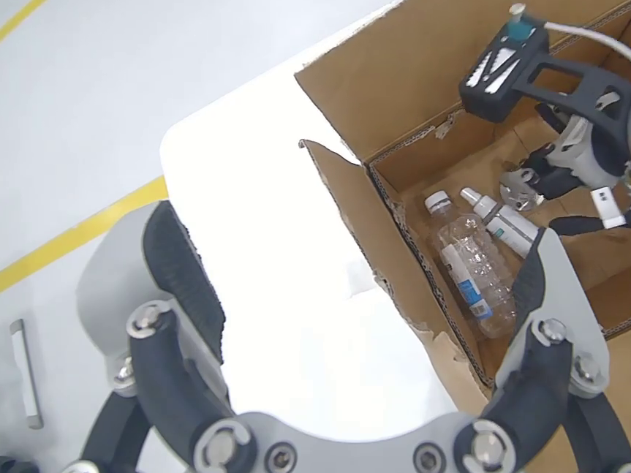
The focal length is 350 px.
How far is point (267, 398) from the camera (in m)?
0.508
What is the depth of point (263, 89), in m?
0.581
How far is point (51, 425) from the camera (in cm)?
136.6
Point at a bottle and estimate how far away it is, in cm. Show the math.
Position in the image: (477, 267)
Opposite edges: (451, 276), (498, 251)
Apparent size = sqrt((498 - 451)^2 + (276 - 251)^2) = 53 px
True size: about 6.4 cm
Distance = focal length * true size / apparent size = 350 * 6.4 / 53 = 42.3 cm
